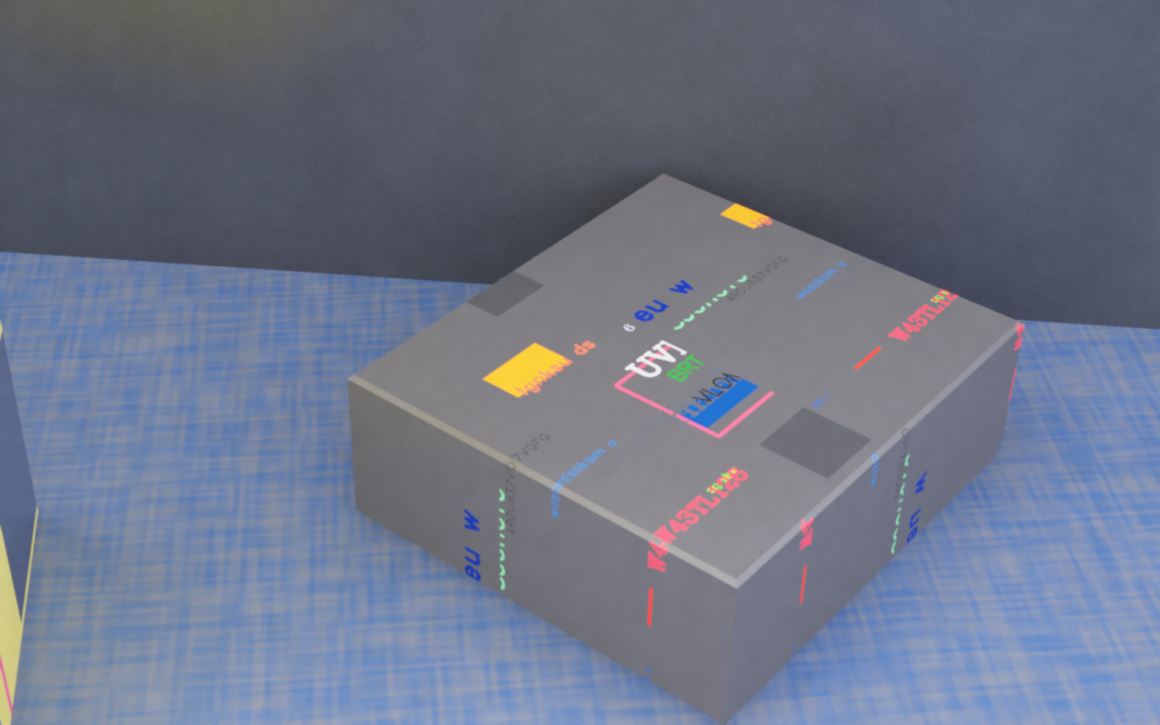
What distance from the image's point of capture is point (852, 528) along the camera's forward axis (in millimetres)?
298

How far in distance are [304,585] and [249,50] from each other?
107 mm

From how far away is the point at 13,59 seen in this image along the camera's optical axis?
363 mm

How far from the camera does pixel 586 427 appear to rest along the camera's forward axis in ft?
0.980

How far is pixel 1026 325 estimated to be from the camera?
0.375 meters

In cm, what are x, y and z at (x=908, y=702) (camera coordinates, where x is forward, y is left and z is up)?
(29.3, -5.1, -5.2)

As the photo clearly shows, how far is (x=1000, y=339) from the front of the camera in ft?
1.050

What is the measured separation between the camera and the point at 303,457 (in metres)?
0.338

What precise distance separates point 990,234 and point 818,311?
0.058 meters

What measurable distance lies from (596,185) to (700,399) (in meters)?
0.076

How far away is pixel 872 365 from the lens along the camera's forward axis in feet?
1.028

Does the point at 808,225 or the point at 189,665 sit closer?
the point at 189,665

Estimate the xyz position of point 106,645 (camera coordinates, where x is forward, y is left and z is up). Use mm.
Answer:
(299, 75, -45)

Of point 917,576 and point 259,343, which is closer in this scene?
point 917,576

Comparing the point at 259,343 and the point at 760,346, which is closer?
the point at 760,346

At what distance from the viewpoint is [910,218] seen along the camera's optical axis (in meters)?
0.365

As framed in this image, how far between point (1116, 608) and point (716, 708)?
7.2cm
